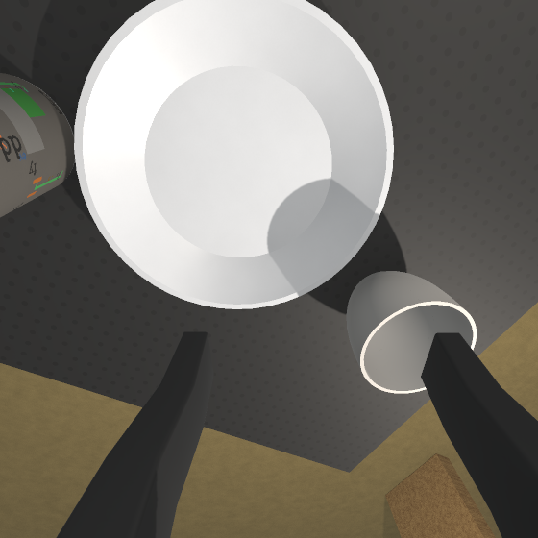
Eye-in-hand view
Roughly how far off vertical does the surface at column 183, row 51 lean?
59 deg
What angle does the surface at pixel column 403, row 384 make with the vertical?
0 deg
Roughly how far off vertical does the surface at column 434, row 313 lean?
14 deg
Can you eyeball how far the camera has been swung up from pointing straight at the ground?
28 deg
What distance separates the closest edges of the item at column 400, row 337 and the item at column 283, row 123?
1.1 inches
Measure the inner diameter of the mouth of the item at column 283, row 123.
8.0 inches
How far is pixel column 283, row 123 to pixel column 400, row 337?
8.5 inches
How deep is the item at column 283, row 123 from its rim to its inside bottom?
0.8 inches
